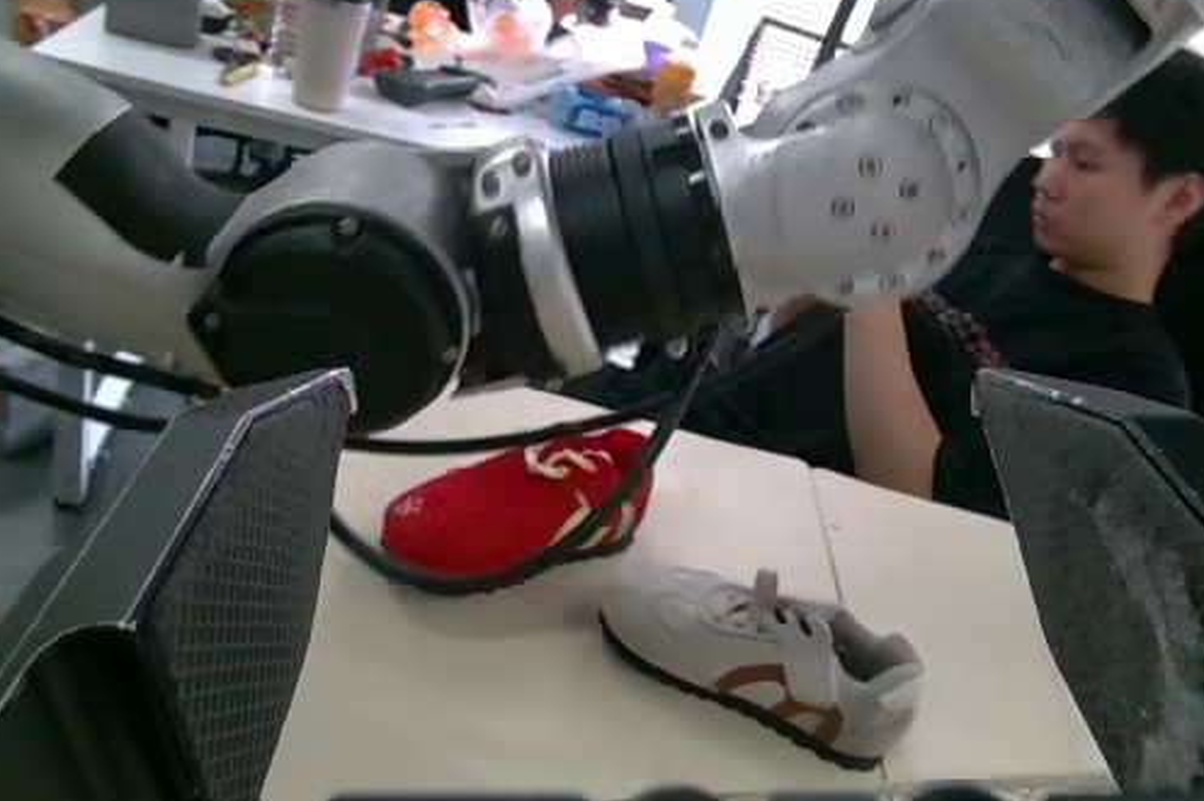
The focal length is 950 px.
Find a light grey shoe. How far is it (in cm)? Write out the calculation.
Position in the image: (792, 666)
Endpoints: (620, 581), (912, 718)
Span in the image = sqrt((912 - 620)^2 + (718 - 581)^2) = 323 px
Actual span ≈ 15.7 cm
Distance = focal length * actual span / span in the image = 950 * 15.7 / 323 = 46.2 cm
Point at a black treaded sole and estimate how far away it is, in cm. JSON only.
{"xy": [756, 714], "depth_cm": 46.9}
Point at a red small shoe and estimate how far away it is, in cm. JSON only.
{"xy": [486, 515], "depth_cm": 50.1}
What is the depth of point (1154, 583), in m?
0.07
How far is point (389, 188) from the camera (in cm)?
23.7
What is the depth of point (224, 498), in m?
0.07
